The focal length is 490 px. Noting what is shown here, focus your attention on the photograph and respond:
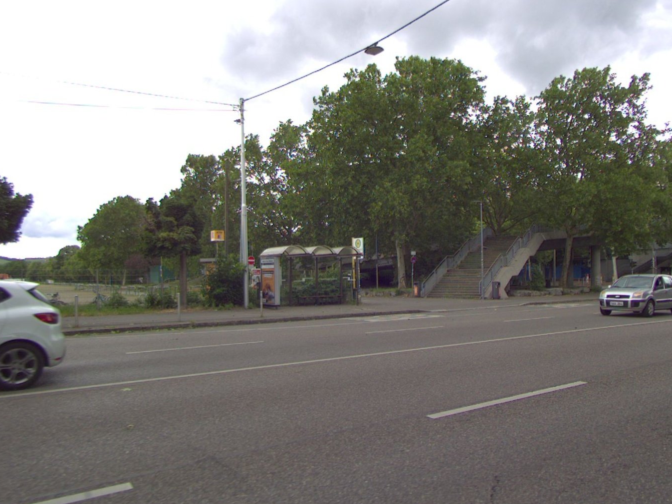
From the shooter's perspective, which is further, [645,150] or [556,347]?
[645,150]

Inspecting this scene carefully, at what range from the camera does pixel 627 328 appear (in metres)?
12.5

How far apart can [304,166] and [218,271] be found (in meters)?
16.9

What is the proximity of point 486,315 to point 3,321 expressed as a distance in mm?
14478

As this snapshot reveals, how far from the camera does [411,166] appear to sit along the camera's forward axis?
108 feet

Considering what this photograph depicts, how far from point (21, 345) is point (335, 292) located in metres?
19.0

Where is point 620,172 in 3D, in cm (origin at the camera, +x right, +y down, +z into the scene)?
(1962, -527, 3443)

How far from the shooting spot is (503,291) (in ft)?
106

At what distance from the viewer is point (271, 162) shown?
53775mm

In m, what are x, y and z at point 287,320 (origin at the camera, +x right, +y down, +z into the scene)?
(-1.56, 2.11, 15.57)

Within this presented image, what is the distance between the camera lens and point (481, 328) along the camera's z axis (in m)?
12.7

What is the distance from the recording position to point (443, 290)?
33077mm

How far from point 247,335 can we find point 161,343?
202cm

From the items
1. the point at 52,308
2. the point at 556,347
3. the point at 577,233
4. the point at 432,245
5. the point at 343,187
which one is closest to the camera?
the point at 52,308

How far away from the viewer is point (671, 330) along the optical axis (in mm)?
12133

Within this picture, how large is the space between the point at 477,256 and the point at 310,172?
14.3m

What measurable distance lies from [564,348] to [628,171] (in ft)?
100

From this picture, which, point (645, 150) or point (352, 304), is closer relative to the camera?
point (352, 304)

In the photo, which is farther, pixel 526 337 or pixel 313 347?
pixel 526 337

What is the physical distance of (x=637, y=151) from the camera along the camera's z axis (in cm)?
3728

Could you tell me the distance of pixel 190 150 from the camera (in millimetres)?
61541

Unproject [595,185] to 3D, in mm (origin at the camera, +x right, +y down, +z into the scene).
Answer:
(18797, -4586, 36099)

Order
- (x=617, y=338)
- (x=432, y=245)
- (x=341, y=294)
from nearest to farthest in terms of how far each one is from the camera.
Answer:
(x=617, y=338)
(x=341, y=294)
(x=432, y=245)
